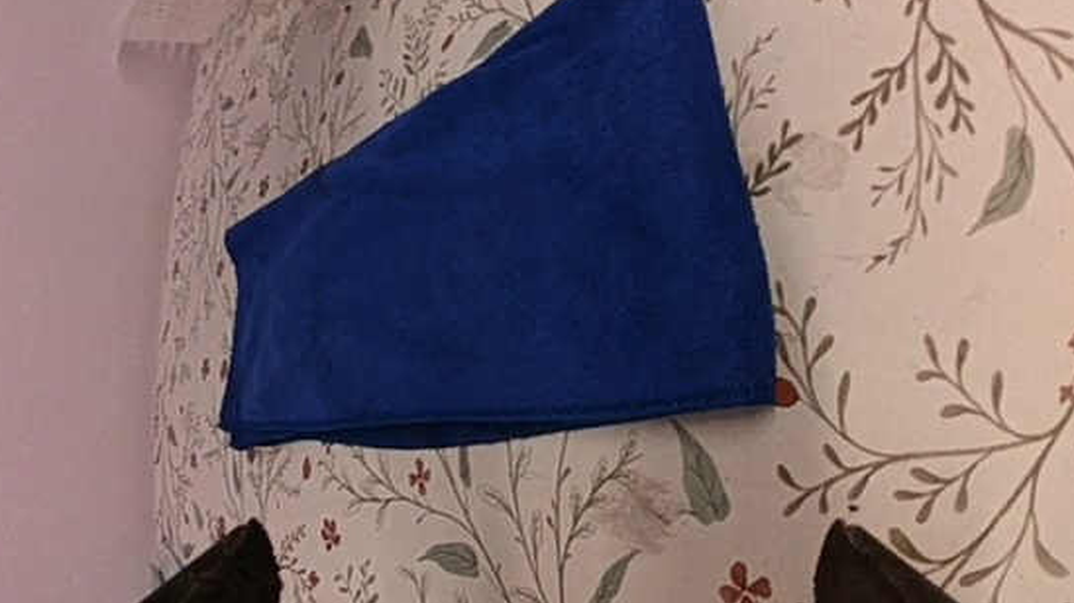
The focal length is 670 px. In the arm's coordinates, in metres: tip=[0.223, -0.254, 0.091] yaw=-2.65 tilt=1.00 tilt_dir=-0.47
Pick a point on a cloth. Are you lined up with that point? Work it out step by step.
Cloth: pixel (533, 260)
Going straight down, the gripper lands at: (773, 512)
Gap right in the picture ~ -0.075 m
Gap up in the picture ~ 0.080 m
Picture right, in the arm's axes = (cos(yaw), sin(yaw)) = (cos(-2.65), sin(-2.65)) = (-0.882, -0.472)
Picture up, in the arm's axes = (-sin(yaw), cos(yaw)) = (0.472, -0.882)
Move = gap right * picture right + gap up * picture up = -0.075 * (-0.882, -0.472) + 0.080 * (0.472, -0.882) = (0.104, -0.035) m
Goal = tip + move = (0.223, -0.254) + (0.104, -0.035) = (0.327, -0.289) m
Distance to move = sqrt(0.104**2 + (-0.035)**2) = 0.110 m
Lined up (within 0.02 m)? 0.110 >= 0.02, so no
